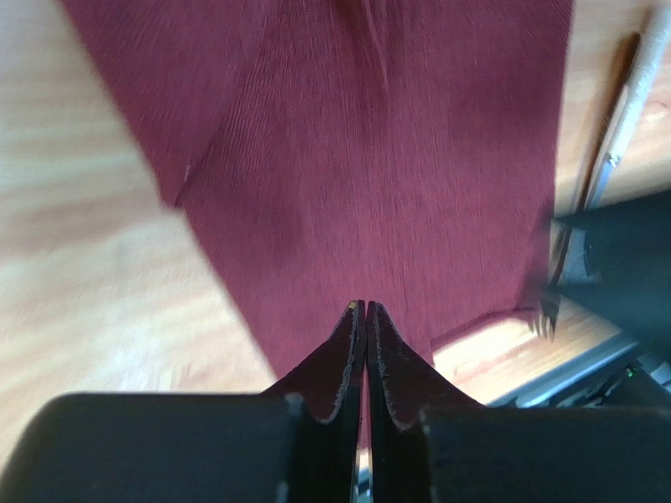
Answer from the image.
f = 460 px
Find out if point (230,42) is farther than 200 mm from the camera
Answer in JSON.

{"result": false}

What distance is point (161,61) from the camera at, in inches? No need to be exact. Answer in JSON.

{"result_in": 5}

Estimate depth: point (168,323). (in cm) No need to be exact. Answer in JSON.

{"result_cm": 19}

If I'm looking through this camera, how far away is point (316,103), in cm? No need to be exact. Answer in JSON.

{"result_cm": 16}

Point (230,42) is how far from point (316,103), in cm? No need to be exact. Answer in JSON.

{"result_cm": 4}

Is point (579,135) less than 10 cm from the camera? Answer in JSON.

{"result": false}

